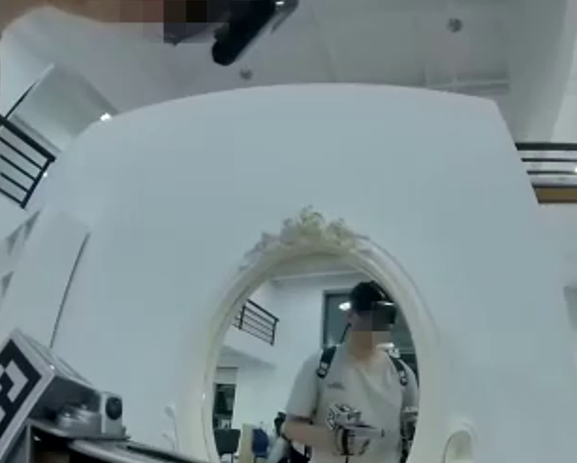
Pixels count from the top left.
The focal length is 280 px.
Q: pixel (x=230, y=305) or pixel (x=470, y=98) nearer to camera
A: pixel (x=230, y=305)
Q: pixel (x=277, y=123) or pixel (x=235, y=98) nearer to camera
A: pixel (x=277, y=123)
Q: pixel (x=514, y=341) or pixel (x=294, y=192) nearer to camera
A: pixel (x=514, y=341)
